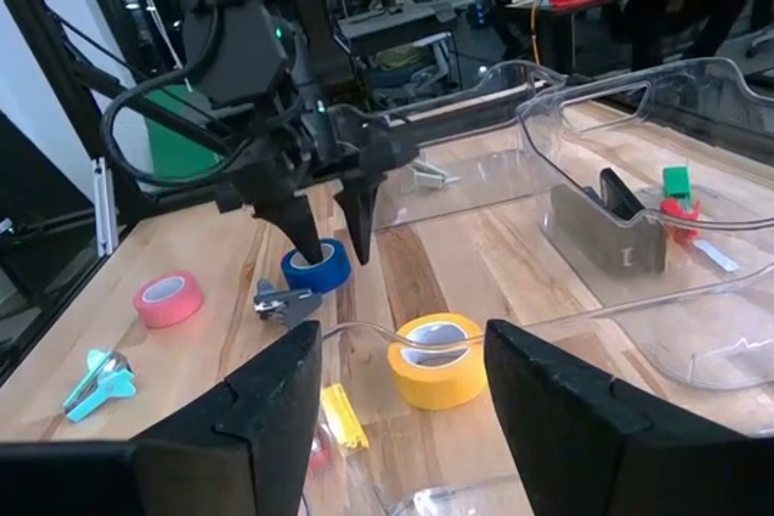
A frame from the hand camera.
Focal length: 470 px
Does the yellow tape roll located at (440,379) fail to be farther from the camera than the blue tape roll located at (323,277)? Format: JSON
=> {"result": "yes"}
Does the blue tape roll located at (323,277) fail to be nearer the lens than the yellow tape roll located at (440,379)? Format: JSON
=> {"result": "yes"}
If this photo were mirrored horizontally, would the blue tape roll located at (323,277) appear to the right or left of the yellow tape roll located at (440,379)? Format: JSON
=> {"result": "right"}
If you extend the line from the yellow tape roll located at (440,379) through the pink tape roll located at (171,295) beyond the pink tape roll located at (171,295), does it keep heading left or right horizontally? Format: JSON
=> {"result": "left"}
If a perception system reported the pink tape roll located at (171,295)'s side relative to the gripper in the camera view with left and right swapped by a bug, which side would it report, right or left? Format: JSON
=> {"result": "right"}
In top-left-origin pixel coordinates, would checking whether the y of the blue tape roll located at (323,277) exceeds the y of the yellow tape roll located at (440,379) return true? Format: JSON
=> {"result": "no"}
